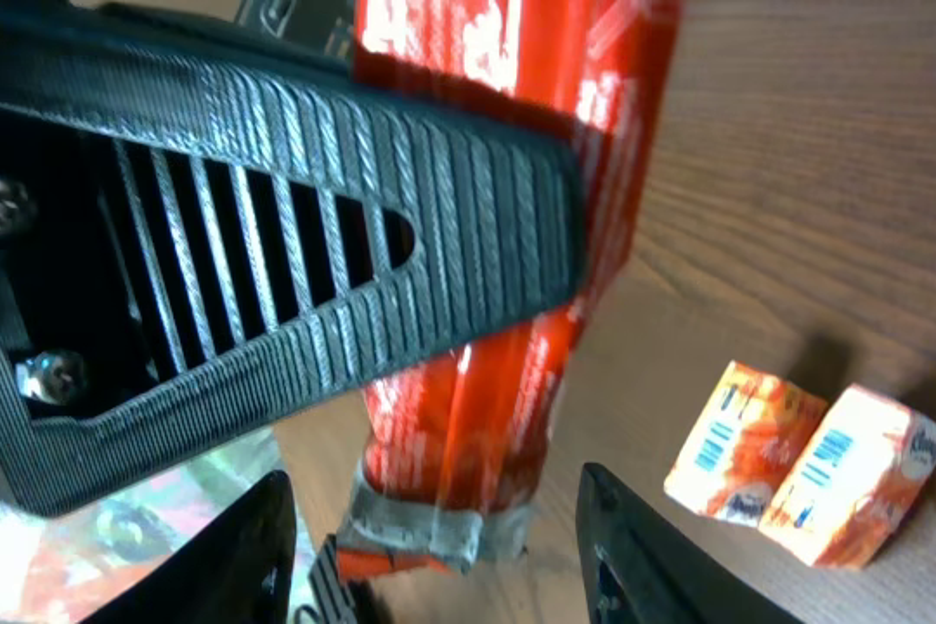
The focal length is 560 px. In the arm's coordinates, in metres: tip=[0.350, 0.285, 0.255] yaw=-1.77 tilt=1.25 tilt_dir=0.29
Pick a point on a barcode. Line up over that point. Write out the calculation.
Barcode: at (836, 442)
Where the gripper would land: (423, 515)
Gap right in the picture: about -0.002 m
Gap up in the picture: about 0.056 m
Picture right, in the arm's axes = (cos(yaw), sin(yaw)) = (cos(-1.77), sin(-1.77)) = (-0.198, -0.980)
Picture up, in the arm's axes = (-sin(yaw), cos(yaw)) = (0.980, -0.198)
Move = gap right * picture right + gap up * picture up = -0.002 * (-0.198, -0.980) + 0.056 * (0.980, -0.198) = (0.055, -0.009) m
Goal = tip + move = (0.350, 0.285) + (0.055, -0.009) = (0.405, 0.276) m
Distance to move = sqrt(0.055^2 + (-0.009)^2) = 0.056 m
Lined up before moving (within 0.02 m)? 0.056 >= 0.02, so no
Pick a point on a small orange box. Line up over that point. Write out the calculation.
Small orange box: at (760, 418)
Where the gripper would land: (423, 515)
Gap right in the picture: about -0.030 m, ignoring height (the point only appears right of the landing spot because of the viewpoint)
Gap up in the picture: about 0.076 m
Picture right, in the arm's axes = (cos(yaw), sin(yaw)) = (cos(-1.77), sin(-1.77)) = (-0.198, -0.980)
Picture up, in the arm's axes = (-sin(yaw), cos(yaw)) = (0.980, -0.198)
Move = gap right * picture right + gap up * picture up = -0.030 * (-0.198, -0.980) + 0.076 * (0.980, -0.198) = (0.080, 0.014) m
Goal = tip + move = (0.350, 0.285) + (0.080, 0.014) = (0.430, 0.299) m
Distance to move = sqrt(0.080^2 + 0.014^2) = 0.081 m
Lined up before moving (within 0.02 m)? 0.081 >= 0.02, so no
